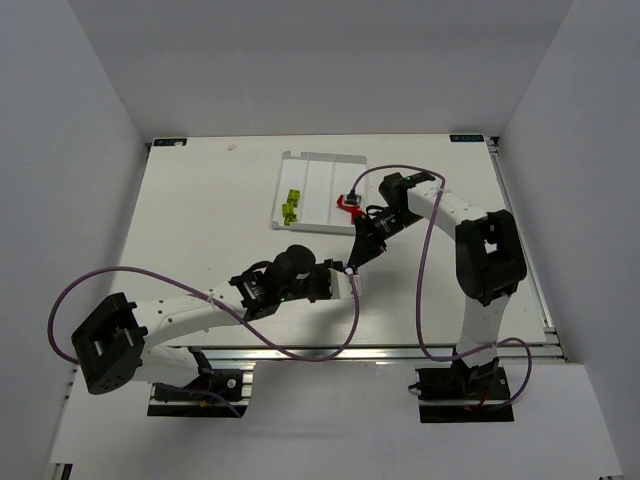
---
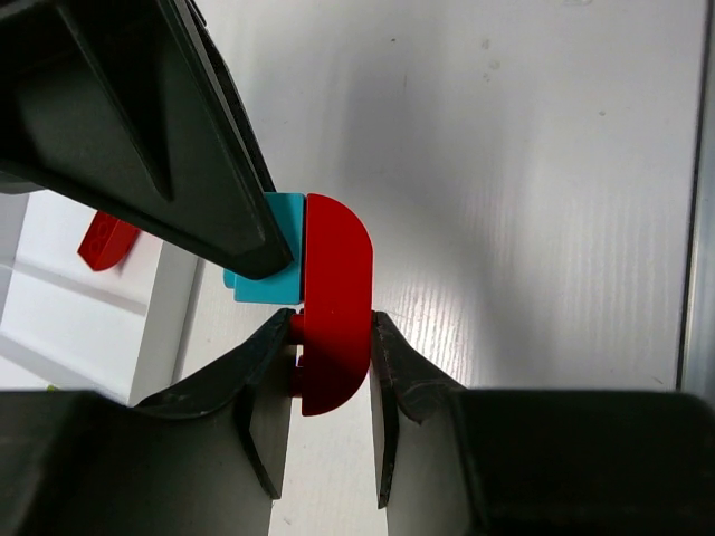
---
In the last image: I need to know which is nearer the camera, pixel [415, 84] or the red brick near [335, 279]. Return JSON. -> {"estimate": "red brick near [335, 279]"}
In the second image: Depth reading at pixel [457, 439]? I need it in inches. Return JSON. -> {"estimate_in": 1.6}
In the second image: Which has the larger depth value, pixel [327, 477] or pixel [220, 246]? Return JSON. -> {"estimate": "pixel [327, 477]"}
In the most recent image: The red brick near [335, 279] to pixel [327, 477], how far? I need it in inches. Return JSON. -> {"estimate_in": 7.9}
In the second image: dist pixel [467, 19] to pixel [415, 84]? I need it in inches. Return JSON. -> {"estimate_in": 1.9}
